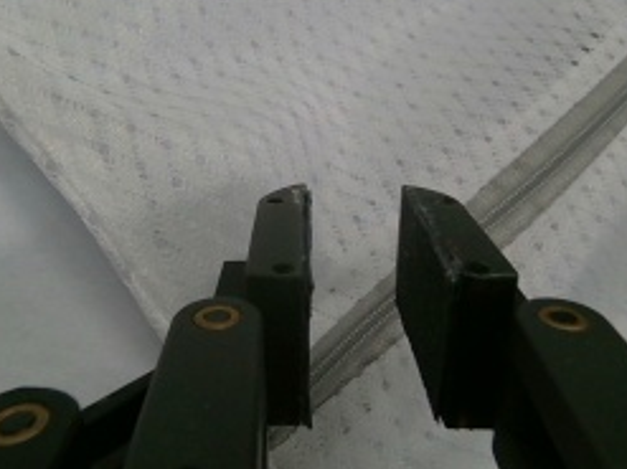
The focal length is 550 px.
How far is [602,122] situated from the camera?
0.632 ft

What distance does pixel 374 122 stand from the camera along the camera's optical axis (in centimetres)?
15.8

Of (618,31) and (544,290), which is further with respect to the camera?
(618,31)

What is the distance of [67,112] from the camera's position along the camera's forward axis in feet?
0.402

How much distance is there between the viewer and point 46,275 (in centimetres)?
10.9

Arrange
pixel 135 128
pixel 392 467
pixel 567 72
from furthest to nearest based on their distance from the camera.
pixel 567 72 → pixel 135 128 → pixel 392 467

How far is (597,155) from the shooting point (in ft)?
0.610

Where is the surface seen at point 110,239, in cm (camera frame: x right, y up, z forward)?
(-4.3, -0.1, 11.7)

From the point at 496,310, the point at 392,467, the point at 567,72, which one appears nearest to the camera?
the point at 496,310

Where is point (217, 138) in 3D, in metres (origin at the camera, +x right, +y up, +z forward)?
(-0.024, 0.024, 0.133)

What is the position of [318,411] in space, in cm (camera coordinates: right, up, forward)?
(0.1, -3.4, 10.5)

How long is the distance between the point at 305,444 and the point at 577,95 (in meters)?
0.158

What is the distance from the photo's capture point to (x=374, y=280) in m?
0.126

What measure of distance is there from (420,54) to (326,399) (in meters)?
0.117

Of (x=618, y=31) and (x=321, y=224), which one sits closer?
(x=321, y=224)

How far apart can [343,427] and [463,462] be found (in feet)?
0.091

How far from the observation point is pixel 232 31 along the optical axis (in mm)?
149

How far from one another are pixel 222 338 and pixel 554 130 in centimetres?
15.4

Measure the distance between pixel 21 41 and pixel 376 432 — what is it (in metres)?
0.116

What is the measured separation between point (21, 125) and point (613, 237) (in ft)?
0.556

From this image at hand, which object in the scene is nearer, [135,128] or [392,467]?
[392,467]

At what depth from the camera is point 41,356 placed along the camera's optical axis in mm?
104

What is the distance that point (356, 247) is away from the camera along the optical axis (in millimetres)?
130
